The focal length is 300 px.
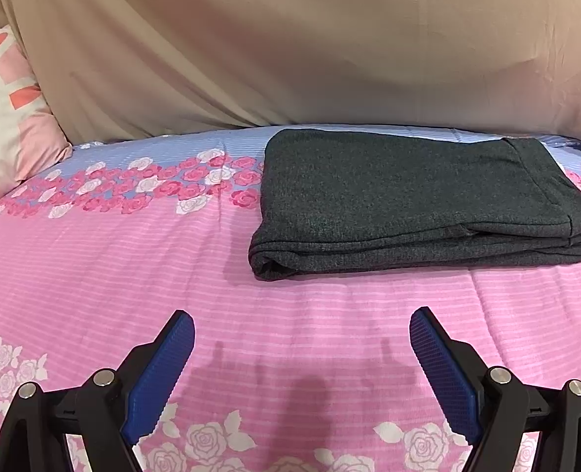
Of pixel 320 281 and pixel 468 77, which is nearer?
pixel 320 281

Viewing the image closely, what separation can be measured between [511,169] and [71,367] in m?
0.398

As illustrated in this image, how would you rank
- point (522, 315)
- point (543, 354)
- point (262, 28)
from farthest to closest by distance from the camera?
point (262, 28) > point (522, 315) > point (543, 354)

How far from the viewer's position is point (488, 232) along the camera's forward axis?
19.0 centimetres

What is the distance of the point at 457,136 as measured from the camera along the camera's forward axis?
356 millimetres

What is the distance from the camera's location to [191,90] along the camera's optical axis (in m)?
0.356

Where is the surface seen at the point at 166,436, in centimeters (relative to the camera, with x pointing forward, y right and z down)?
(11.9, -6.2, 9.9)

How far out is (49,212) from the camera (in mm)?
294

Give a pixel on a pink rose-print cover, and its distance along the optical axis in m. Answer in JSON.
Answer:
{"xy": [104, 276], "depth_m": 0.208}

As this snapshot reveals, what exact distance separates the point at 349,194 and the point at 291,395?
5.63 inches

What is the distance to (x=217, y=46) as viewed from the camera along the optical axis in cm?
30.0

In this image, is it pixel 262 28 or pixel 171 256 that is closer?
pixel 171 256

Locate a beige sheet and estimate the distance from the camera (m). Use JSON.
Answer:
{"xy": [326, 25], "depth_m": 0.265}

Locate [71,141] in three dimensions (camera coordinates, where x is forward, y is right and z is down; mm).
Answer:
(451, -419, -176)

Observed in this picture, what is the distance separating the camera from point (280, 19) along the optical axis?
10.39 inches

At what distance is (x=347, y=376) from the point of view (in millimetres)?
146

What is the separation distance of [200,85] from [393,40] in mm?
243

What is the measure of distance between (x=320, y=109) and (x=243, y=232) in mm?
217

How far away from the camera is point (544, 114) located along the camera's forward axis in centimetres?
31.8
